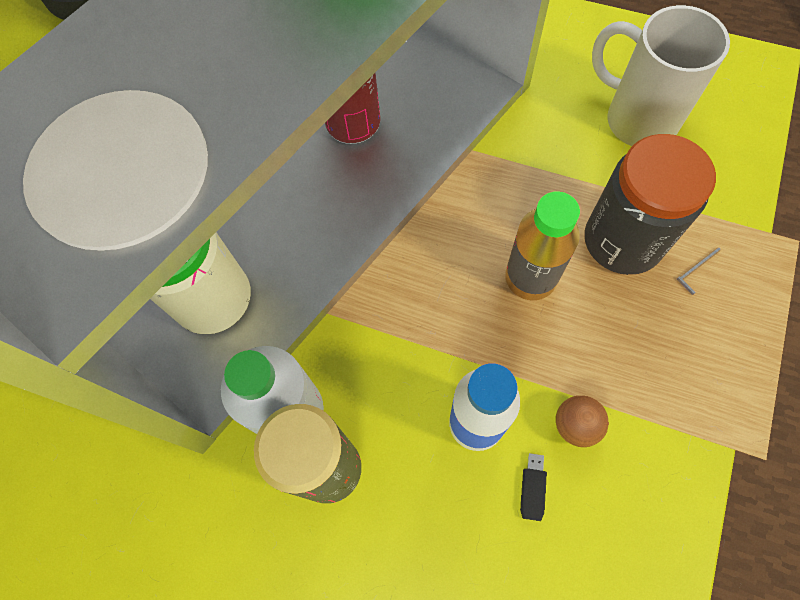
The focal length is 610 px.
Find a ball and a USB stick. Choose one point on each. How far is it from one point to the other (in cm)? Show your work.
Ball: at (582, 421), depth ≈ 45.8 cm
USB stick: at (533, 488), depth ≈ 47.2 cm
Gap across the image ≈ 6.4 cm
Depth gap = 47.2 - 45.8 = 1.4 cm
Total distance = √(gap across the image² + depth gap²) = √(6.4² + 1.4²) = 6.6 cm
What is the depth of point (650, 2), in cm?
178.4
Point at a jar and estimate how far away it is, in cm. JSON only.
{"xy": [649, 203], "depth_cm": 43.7}
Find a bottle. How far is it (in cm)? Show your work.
Position in the image: (264, 385)
Edge pixels: (222, 402), (304, 372)
Apparent span = √((304 - 222)² + (402 - 372)²) = 87 px
Real span ≈ 5.8 cm
Depth = focal length · real span / apparent span = 610 · 5.8 / 87 = 40.7 cm
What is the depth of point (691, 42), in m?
0.54
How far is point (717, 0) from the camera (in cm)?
177.7
